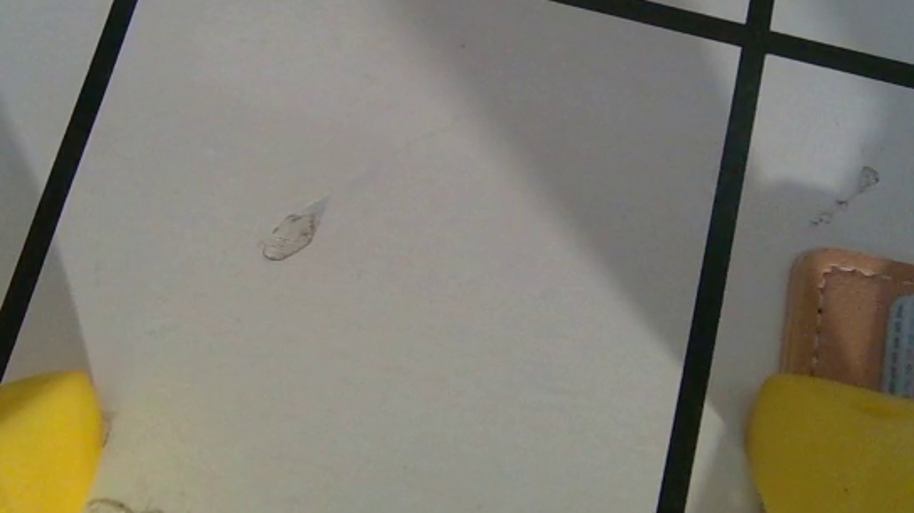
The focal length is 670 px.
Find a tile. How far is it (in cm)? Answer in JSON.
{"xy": [295, 234], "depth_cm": 10.1}
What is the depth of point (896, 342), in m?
0.096
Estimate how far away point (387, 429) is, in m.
0.095
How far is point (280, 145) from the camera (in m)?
0.103
